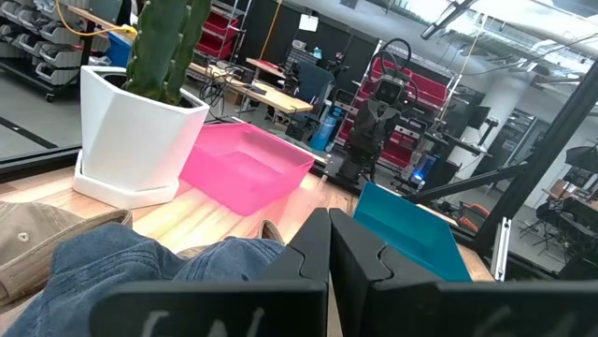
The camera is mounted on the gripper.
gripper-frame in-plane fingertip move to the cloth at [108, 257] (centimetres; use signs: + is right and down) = [-13, 6]
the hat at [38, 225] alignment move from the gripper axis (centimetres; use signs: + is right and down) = [-25, 8]
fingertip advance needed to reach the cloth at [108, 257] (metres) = 0.06
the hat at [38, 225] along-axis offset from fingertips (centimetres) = 14
